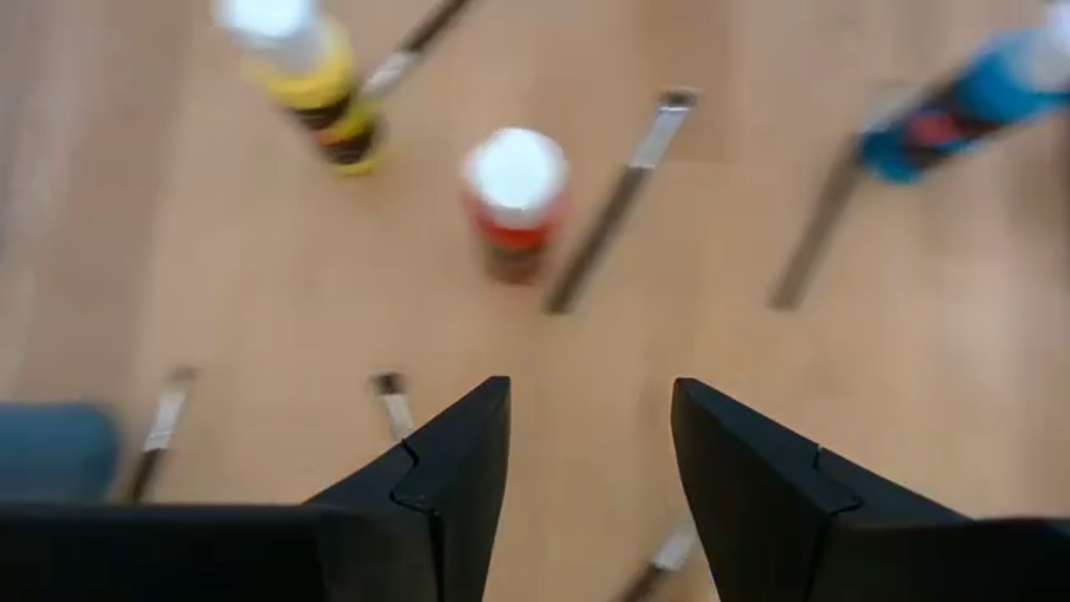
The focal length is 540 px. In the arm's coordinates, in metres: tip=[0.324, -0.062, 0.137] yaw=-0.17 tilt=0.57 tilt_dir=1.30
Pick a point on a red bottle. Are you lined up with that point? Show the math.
Red bottle: at (517, 198)
Where the gripper would land: (544, 415)
Gap right in the image ≈ -0.014 m
Gap up in the image ≈ 0.063 m
Image right, in the arm's axes = (cos(yaw), sin(yaw)) = (cos(-0.17), sin(-0.17)) = (0.986, -0.169)
Image up, in the arm's axes = (-sin(yaw), cos(yaw)) = (0.169, 0.986)
Move = gap right × image right + gap up × image up = -0.014 × (0.986, -0.169) + 0.063 × (0.169, 0.986) = (-0.003, 0.064) m
New position = tip + move = (0.324, -0.062) + (-0.003, 0.064) = (0.321, 0.002) m
Length of the move = √((-0.003)² + 0.064²) = 0.064 m
Lined up (within 0.02 m)? 0.064 ≥ 0.02, so no
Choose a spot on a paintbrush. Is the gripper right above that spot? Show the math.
Paintbrush: at (611, 199)
Where the gripper would land: (544, 415)
Gap right in the image ≈ 0.034 m
Gap up in the image ≈ 0.105 m
Image right, in the arm's axes = (cos(yaw), sin(yaw)) = (cos(-0.17), sin(-0.17)) = (0.986, -0.169)
Image up, in the arm's axes = (-sin(yaw), cos(yaw)) = (0.169, 0.986)
Move = gap right × image right + gap up × image up = 0.034 × (0.986, -0.169) + 0.105 × (0.169, 0.986) = (0.051, 0.098) m
New position = tip + move = (0.324, -0.062) + (0.051, 0.098) = (0.375, 0.036) m
Length of the move = √(0.051² + 0.098²) = 0.110 m
Lined up (within 0.02 m)? 0.110 ≥ 0.02, so no
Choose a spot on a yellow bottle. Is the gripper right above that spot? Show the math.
Yellow bottle: at (310, 76)
Where the gripper would land: (544, 415)
Gap right in the image ≈ -0.087 m
Gap up in the image ≈ 0.114 m
Image right, in the arm's axes = (cos(yaw), sin(yaw)) = (cos(-0.17), sin(-0.17)) = (0.986, -0.169)
Image up, in the arm's axes = (-sin(yaw), cos(yaw)) = (0.169, 0.986)
Move = gap right × image right + gap up × image up = -0.087 × (0.986, -0.169) + 0.114 × (0.169, 0.986) = (-0.067, 0.127) m
New position = tip + move = (0.324, -0.062) + (-0.067, 0.127) = (0.257, 0.065) m
Length of the move = √((-0.067)² + 0.127²) = 0.144 m
Lined up (within 0.02 m)? 0.144 ≥ 0.02, so no
